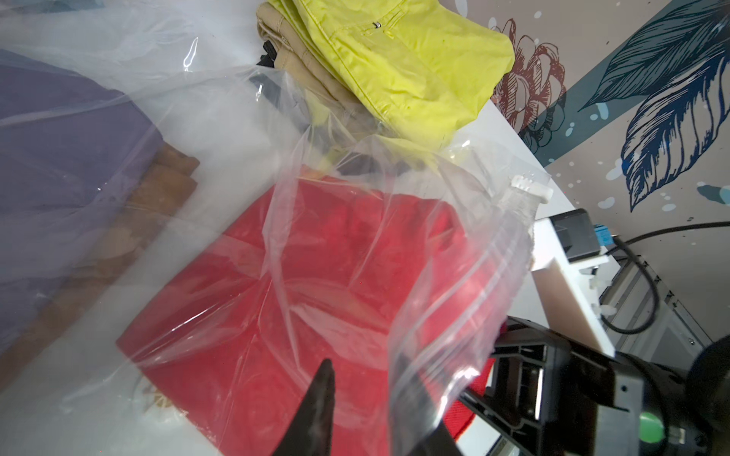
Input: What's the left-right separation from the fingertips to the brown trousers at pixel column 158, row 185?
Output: left by 21.3 cm
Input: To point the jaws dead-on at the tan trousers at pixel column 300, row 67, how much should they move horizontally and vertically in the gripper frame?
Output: left by 8.0 cm, up by 10.6 cm
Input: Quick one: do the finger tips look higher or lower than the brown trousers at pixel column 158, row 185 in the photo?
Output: lower
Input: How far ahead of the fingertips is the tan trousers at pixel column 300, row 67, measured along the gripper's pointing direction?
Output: 31.1 cm
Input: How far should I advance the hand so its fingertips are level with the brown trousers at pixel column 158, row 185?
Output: 19.1 cm
